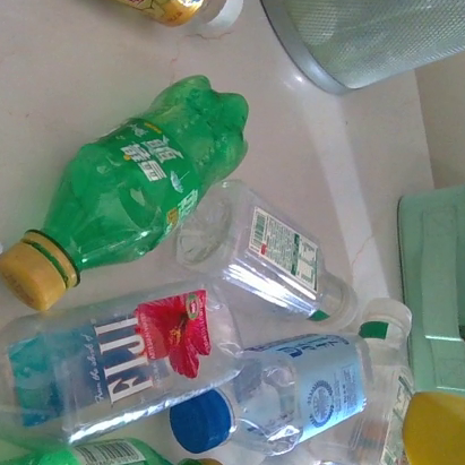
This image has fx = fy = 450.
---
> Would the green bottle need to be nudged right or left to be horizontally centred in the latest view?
right
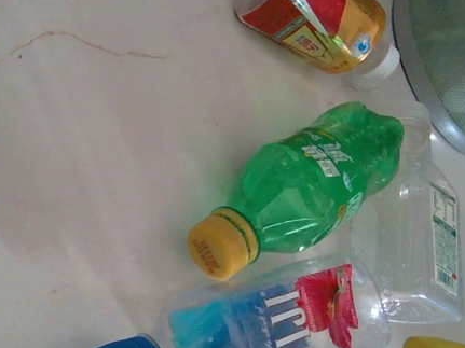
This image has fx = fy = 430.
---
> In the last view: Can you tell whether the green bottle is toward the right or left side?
right
